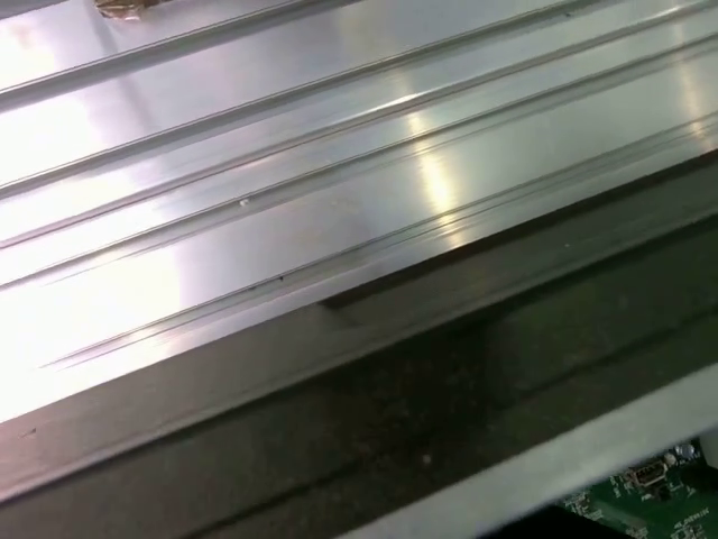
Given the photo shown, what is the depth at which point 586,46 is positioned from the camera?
22.3 cm

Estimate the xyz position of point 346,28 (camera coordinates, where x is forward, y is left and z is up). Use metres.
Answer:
(0.208, 0.006, 0.116)

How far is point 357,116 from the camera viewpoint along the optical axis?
8.33 inches

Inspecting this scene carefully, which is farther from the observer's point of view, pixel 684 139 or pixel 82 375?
pixel 684 139

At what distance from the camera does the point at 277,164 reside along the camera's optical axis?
0.21 meters

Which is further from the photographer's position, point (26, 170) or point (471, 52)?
point (471, 52)

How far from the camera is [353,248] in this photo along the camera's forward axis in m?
0.22

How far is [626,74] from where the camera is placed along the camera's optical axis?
0.745ft

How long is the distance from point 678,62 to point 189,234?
26.4 centimetres

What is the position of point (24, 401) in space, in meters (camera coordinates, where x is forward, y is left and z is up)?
(0.201, 0.153, -0.058)

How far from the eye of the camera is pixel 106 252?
203 millimetres

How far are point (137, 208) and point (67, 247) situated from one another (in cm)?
3.6

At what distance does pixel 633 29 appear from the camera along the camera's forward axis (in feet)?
0.74

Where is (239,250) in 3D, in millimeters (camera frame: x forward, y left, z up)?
(210, 57, 11)

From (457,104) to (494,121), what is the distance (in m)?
0.02

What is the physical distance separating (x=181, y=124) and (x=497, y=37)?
0.16m

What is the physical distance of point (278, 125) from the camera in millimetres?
207

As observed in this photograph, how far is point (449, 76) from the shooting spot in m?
0.22

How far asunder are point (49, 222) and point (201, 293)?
73 mm

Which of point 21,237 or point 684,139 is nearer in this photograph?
point 21,237

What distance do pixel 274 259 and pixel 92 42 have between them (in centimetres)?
12.6
